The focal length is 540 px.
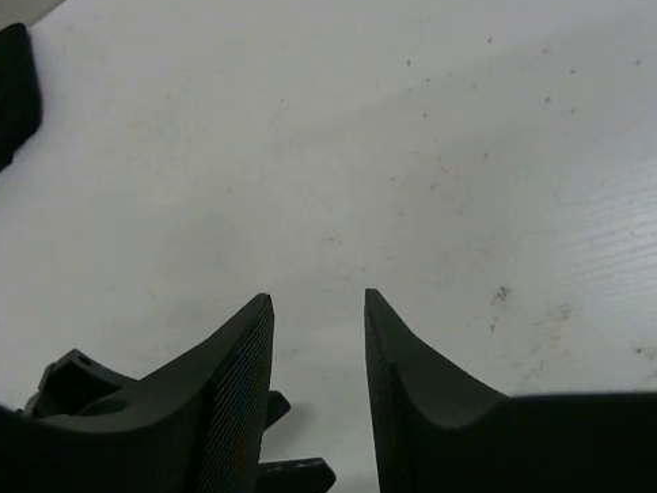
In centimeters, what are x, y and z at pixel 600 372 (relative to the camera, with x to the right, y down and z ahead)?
(12.9, 6.0, 25.2)

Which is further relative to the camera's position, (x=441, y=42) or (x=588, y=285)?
(x=441, y=42)

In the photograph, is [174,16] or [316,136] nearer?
[316,136]

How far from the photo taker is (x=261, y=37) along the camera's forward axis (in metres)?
0.42

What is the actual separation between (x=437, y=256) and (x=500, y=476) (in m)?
0.28

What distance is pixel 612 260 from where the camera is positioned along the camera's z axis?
0.26 m

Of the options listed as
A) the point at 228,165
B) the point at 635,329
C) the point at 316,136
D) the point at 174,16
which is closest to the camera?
the point at 635,329

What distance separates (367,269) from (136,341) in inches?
8.50

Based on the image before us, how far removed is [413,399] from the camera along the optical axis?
0.249 feet

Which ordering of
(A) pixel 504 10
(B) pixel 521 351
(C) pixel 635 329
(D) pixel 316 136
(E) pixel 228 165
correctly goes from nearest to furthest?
1. (C) pixel 635 329
2. (B) pixel 521 351
3. (A) pixel 504 10
4. (D) pixel 316 136
5. (E) pixel 228 165

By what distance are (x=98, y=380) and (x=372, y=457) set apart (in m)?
0.15

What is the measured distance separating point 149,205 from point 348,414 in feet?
0.83

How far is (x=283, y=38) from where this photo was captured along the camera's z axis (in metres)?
0.41

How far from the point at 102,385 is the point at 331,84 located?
239 mm

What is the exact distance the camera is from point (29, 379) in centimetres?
50.7

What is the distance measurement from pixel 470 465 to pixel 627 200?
0.857ft

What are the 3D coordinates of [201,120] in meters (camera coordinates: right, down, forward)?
(-0.105, -0.105, 0.440)

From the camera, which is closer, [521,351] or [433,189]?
[521,351]

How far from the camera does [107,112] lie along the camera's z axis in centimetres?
51.9

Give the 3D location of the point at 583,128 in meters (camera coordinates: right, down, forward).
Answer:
(0.134, -0.062, 0.276)

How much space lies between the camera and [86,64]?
559 mm

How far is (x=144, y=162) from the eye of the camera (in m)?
0.47

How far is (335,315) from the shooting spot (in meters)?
0.34
